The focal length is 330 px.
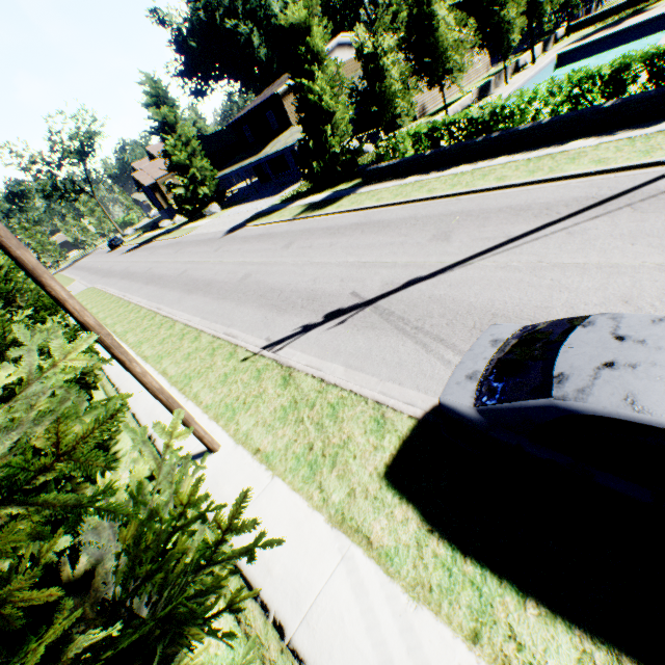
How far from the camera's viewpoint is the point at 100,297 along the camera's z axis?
81.6 feet

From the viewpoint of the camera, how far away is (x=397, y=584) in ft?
11.8

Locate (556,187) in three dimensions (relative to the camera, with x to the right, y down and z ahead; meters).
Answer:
(6.30, -4.08, 9.36)

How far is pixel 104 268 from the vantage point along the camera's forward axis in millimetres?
39656

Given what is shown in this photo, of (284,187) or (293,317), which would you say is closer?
(293,317)

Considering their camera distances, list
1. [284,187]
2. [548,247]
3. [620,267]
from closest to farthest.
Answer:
[620,267]
[548,247]
[284,187]

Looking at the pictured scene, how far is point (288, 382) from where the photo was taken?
7176 millimetres

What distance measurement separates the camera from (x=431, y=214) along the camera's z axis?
11516mm

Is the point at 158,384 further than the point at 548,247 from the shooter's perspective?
No

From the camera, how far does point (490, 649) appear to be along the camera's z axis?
2.94m

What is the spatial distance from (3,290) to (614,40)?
38267mm

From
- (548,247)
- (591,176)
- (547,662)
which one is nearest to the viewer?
(547,662)

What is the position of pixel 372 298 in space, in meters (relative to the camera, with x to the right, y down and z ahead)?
(1.05, -0.88, 8.70)

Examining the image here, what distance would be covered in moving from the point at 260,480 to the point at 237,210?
3124 cm

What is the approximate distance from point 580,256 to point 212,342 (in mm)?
9668

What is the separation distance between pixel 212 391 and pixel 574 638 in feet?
24.3

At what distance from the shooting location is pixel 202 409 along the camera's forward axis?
7719mm

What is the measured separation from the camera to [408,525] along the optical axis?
4.00m

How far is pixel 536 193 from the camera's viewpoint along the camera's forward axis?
9.55 m

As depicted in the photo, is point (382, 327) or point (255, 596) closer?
point (255, 596)

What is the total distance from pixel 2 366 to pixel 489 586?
14.7 ft

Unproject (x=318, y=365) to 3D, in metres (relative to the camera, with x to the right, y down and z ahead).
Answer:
(-0.31, 0.73, 7.43)

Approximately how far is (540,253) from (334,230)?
9088mm
